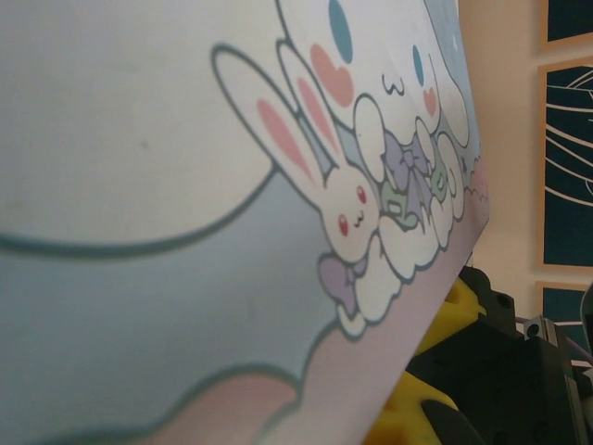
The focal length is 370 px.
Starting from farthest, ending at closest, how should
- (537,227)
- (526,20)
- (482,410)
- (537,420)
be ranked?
(537,227), (526,20), (482,410), (537,420)

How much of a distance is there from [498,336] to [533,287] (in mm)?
617

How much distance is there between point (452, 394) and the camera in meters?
0.15

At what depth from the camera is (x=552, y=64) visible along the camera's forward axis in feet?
1.75

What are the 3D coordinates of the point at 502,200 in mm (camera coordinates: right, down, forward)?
(355, -41, 621)

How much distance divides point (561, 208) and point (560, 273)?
0.375 ft

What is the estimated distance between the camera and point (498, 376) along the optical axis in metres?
0.13

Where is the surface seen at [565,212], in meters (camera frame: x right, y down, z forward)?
(0.433, -0.019, 0.580)

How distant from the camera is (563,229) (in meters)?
0.59

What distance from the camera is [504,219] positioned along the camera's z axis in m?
0.63

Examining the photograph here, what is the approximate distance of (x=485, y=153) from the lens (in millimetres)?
613

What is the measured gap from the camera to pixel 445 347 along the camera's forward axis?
0.14 metres

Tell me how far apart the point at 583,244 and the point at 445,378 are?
583mm

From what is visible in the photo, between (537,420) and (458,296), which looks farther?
(458,296)

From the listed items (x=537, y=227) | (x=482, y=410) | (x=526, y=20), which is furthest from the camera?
(x=537, y=227)

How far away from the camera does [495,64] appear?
1.866 ft

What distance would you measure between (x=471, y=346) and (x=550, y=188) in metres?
0.57

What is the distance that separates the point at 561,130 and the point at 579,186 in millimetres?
93

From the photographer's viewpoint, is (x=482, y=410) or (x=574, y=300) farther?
(x=574, y=300)

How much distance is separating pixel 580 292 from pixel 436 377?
608 millimetres

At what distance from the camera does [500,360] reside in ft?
0.44

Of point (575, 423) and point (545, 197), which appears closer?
point (575, 423)

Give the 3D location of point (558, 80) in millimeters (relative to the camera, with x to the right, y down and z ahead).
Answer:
(390, -214, 537)
